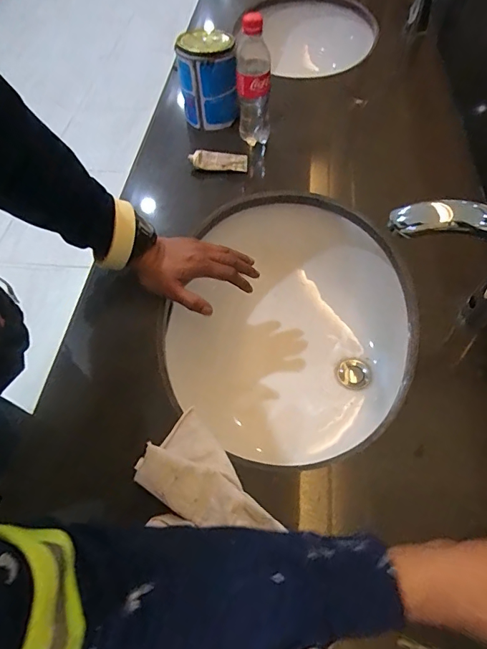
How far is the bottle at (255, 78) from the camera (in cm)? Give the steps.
Endpoints: (251, 11), (254, 147)
Actual span: about 22.2 cm
Span in the image = sqrt((254 - 251)^2 + (147 - 11)^2) = 136 px
Focal length: about 430 px
Depth = focal length * actual span / span in the image = 430 * 22.2 / 136 = 70.2 cm
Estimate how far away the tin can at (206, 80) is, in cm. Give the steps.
Endpoints: (203, 28), (209, 130)
Actual span: about 18.3 cm
Span in the image = sqrt((209 - 203)^2 + (130 - 28)^2) = 102 px
Depth = focal length * actual span / span in the image = 430 * 18.3 / 102 = 77.1 cm
